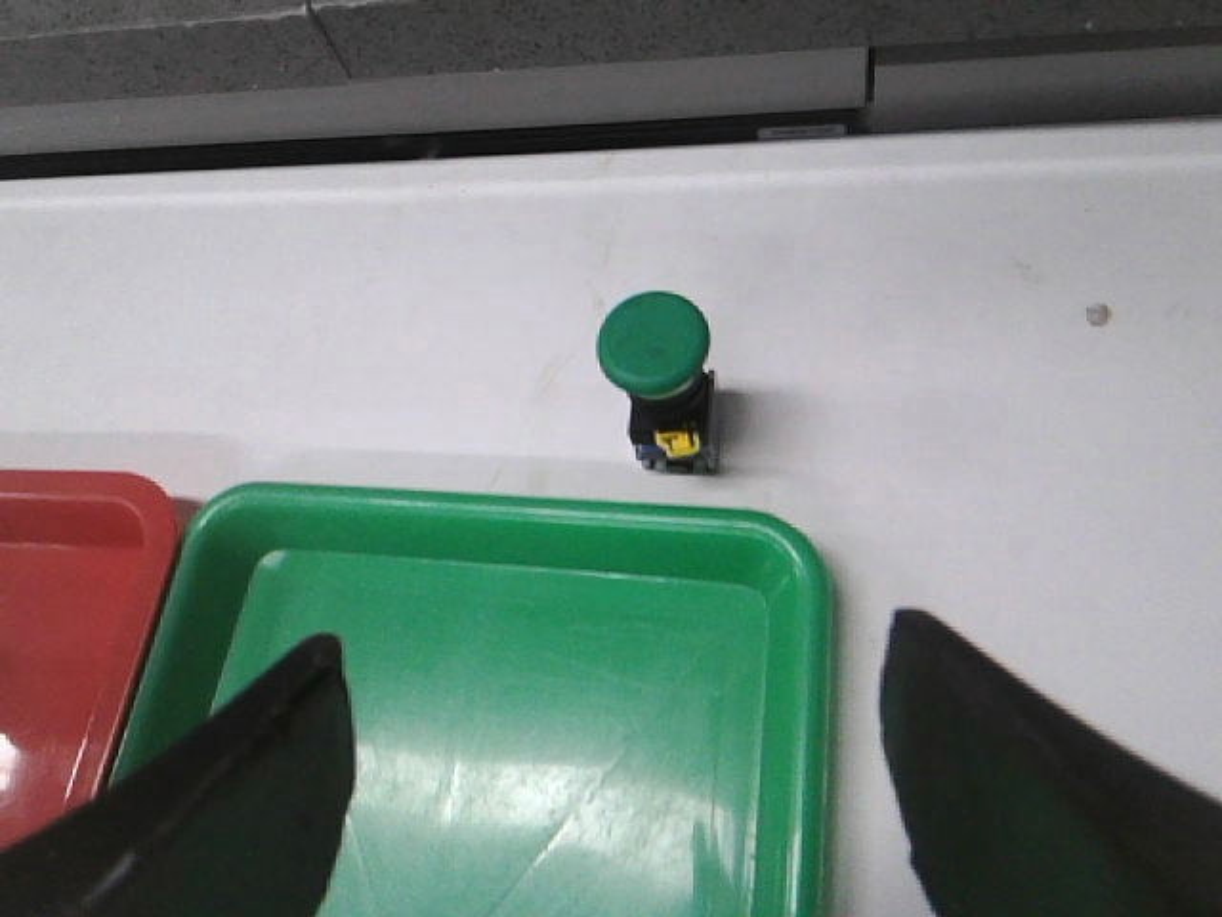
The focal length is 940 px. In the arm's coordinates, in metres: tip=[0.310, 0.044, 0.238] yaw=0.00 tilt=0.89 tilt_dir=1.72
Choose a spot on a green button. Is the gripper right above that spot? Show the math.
Green button: pixel (655, 335)
Where the gripper would land: (755, 862)
Gap right in the image ≈ -0.012 m
Gap up in the image ≈ 0.152 m
Image right, in the arm's axes = (cos(yaw), sin(yaw)) = (cos(0.00), sin(0.00)) = (1.000, 0.000)
Image up, in the arm's axes = (-sin(yaw), cos(yaw)) = (0.000, 1.000)
Move = gap right * image right + gap up * image up = -0.012 * (1.000, 0.000) + 0.152 * (0.000, 1.000) = (-0.012, 0.152) m
Goal = tip + move = (0.310, 0.044) + (-0.012, 0.152) = (0.298, 0.196) m
Length of the move = sqrt((-0.012)^2 + 0.152^2) = 0.152 m
Lined up (within 0.02 m)? 0.152 >= 0.02, so no
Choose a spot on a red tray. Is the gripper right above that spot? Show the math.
Red tray: pixel (86, 535)
Where the gripper would land: (755, 862)
Gap right in the image ≈ -0.271 m
Gap up in the image ≈ 0.137 m
Image right, in the arm's axes = (cos(yaw), sin(yaw)) = (cos(0.00), sin(0.00)) = (1.000, 0.000)
Image up, in the arm's axes = (-sin(yaw), cos(yaw)) = (0.000, 1.000)
Move = gap right * image right + gap up * image up = -0.271 * (1.000, 0.000) + 0.137 * (0.000, 1.000) = (-0.271, 0.137) m
Goal = tip + move = (0.310, 0.044) + (-0.271, 0.137) = (0.039, 0.181) m
Length of the move = sqrt((-0.271)^2 + 0.137^2) = 0.304 m
Lined up (within 0.02 m)? 0.304 >= 0.02, so no
